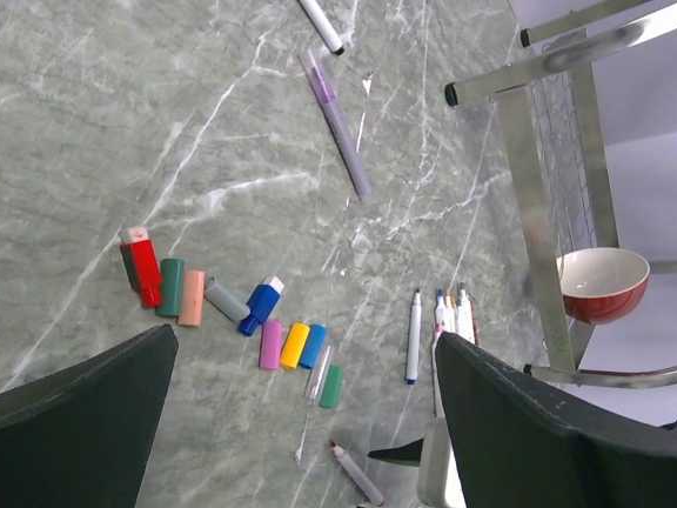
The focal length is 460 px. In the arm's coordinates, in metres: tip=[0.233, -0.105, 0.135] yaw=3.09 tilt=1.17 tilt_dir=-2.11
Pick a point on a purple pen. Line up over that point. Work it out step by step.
Purple pen: at (313, 67)
Going straight down, the gripper lands at: (128, 329)
Gap right in the picture ~ 0.120 m
Gap up in the picture ~ 0.185 m
Picture right, in the arm's axes = (cos(yaw), sin(yaw)) = (cos(3.09), sin(3.09)) = (-0.999, 0.052)
Picture up, in the arm's axes = (-sin(yaw), cos(yaw)) = (-0.052, -0.999)
Move = gap right * picture right + gap up * picture up = 0.120 * (-0.999, 0.052) + 0.185 * (-0.052, -0.999) = (-0.130, -0.179) m
New position = tip + move = (0.233, -0.105) + (-0.130, -0.179) = (0.103, -0.284) m
Distance to move = sqrt((-0.130)**2 + (-0.179)**2) = 0.221 m
Lined up before moving (within 0.02 m)? 0.221 >= 0.02, so no
